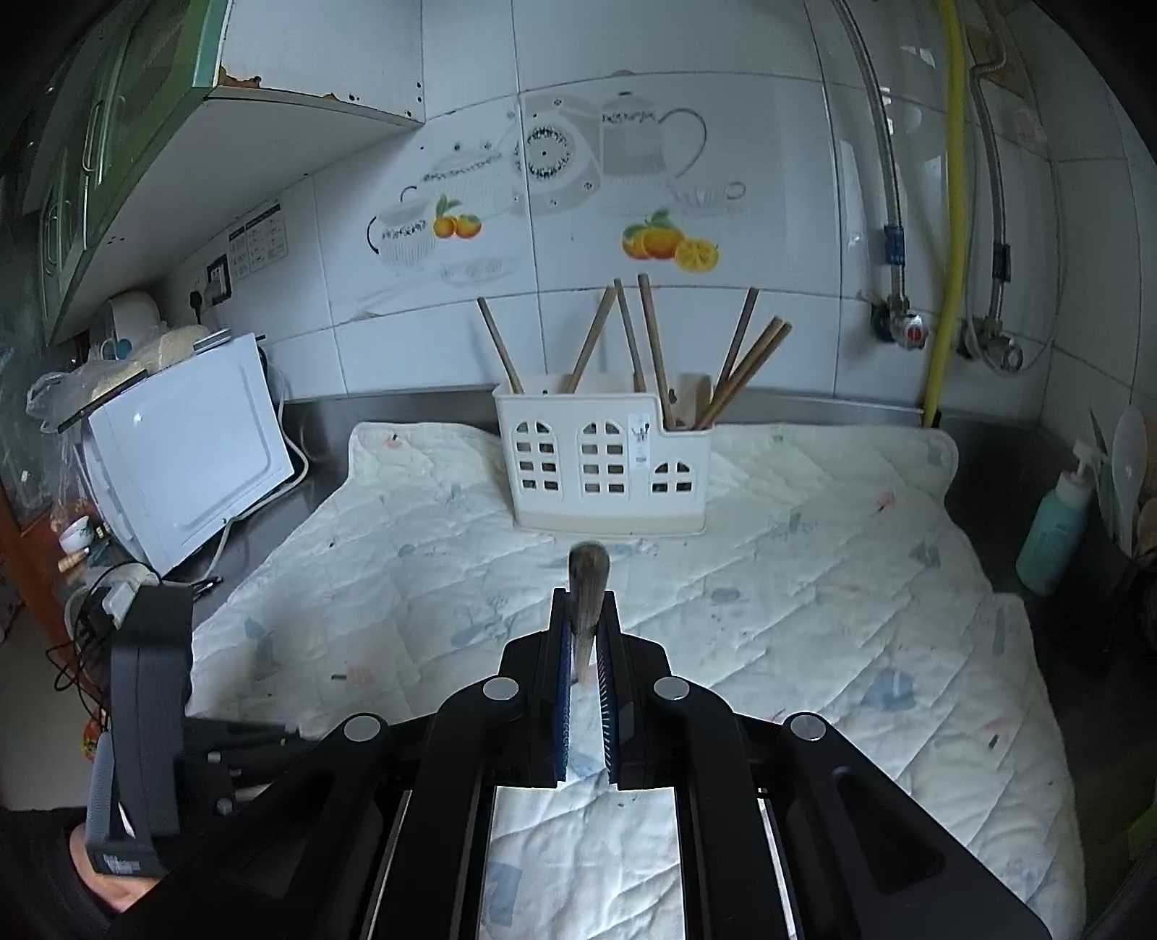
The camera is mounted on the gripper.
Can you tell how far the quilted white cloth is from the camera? 32.6 cm
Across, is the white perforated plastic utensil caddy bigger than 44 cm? No
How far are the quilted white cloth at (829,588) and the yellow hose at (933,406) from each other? 25.7 cm
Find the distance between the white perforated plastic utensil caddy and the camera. 39.2 cm
